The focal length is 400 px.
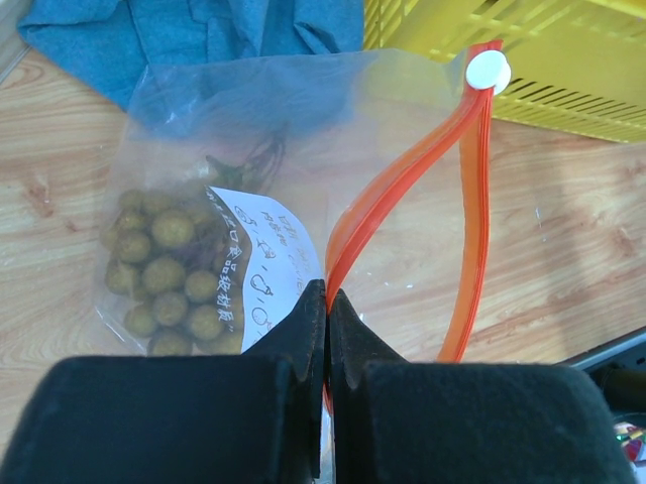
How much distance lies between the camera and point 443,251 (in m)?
0.418

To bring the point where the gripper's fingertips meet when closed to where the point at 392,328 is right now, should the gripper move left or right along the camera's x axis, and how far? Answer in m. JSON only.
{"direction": "right", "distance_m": 0.064}

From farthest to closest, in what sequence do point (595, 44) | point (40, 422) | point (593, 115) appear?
point (593, 115)
point (595, 44)
point (40, 422)

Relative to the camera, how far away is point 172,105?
0.324 metres

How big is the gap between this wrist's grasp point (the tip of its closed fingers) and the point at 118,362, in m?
0.117

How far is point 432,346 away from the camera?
408mm

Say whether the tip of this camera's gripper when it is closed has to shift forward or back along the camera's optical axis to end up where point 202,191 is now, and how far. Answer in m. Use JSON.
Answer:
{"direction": "forward", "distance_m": 0.190}

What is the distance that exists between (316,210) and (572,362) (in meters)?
0.360

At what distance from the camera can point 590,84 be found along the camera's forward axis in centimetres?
32.7

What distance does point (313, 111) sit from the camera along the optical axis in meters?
0.369

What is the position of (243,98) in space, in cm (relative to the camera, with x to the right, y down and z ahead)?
(-7.5, -12.9, 34.3)

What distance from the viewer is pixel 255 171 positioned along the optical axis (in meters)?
0.362

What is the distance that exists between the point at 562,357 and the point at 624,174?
25.6cm

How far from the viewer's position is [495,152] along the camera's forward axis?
0.445 meters

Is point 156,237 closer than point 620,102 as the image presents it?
Yes

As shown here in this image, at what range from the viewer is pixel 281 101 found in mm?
355

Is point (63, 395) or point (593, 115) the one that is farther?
point (593, 115)

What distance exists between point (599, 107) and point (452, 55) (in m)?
0.192

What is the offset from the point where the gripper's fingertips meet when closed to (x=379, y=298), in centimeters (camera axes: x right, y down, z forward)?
(5.0, 3.4, 24.2)

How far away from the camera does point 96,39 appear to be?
28.7 centimetres

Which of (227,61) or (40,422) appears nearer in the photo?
(40,422)

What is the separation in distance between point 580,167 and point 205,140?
0.446 metres

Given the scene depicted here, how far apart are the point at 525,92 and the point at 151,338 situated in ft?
1.273

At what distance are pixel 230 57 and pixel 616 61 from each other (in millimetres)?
291

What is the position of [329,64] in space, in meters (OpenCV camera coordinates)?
(0.000, -0.161, 0.347)

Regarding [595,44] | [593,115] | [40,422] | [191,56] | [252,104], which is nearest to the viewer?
[40,422]

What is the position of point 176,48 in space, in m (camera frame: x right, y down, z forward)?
(-0.120, -0.154, 0.306)
